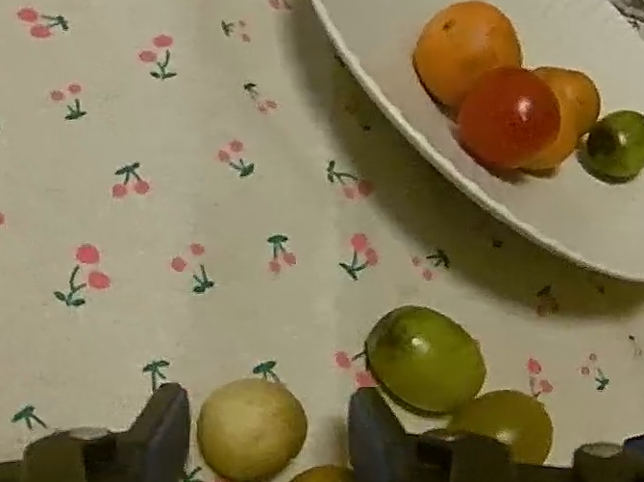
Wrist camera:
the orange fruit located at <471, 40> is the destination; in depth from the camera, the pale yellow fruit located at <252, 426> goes farther
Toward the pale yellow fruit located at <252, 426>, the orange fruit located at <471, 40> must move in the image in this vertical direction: down.
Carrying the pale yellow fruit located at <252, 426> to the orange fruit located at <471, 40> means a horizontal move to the right in the frame.
